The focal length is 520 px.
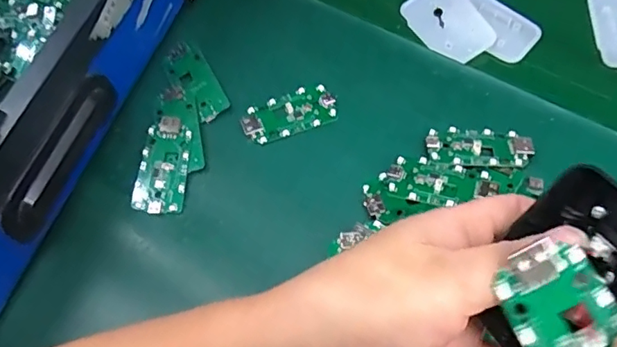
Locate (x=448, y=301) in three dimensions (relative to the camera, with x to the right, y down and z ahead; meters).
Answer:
(0.045, 0.041, 0.168)

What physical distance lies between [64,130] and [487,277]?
0.796ft

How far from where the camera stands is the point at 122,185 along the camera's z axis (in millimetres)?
333

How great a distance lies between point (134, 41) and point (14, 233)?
140 mm

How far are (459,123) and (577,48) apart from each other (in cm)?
11.4

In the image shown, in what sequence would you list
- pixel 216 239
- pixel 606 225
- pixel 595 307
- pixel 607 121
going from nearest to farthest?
pixel 595 307 < pixel 606 225 < pixel 216 239 < pixel 607 121

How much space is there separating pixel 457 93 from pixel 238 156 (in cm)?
15.6

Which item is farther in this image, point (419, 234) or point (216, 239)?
point (216, 239)

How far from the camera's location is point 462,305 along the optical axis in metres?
0.169

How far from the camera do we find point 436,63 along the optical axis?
0.374 m

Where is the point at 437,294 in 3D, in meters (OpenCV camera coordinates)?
(0.041, 0.039, 0.168)

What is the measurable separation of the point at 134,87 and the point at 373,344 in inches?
10.47

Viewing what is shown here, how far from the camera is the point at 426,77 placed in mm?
369

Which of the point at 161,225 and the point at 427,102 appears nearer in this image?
the point at 161,225

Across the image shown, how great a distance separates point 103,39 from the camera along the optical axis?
0.311 meters

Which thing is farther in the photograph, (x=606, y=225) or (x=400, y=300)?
(x=606, y=225)

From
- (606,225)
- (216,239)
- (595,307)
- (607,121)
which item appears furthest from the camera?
(607,121)

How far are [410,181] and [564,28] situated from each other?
179 mm

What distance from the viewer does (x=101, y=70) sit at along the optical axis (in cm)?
31.9

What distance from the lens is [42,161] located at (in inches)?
11.41

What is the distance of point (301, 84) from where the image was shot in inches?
14.38

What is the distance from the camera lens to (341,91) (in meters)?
0.363

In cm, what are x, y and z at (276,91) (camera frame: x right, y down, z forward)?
(-2.2, -5.6, 36.3)
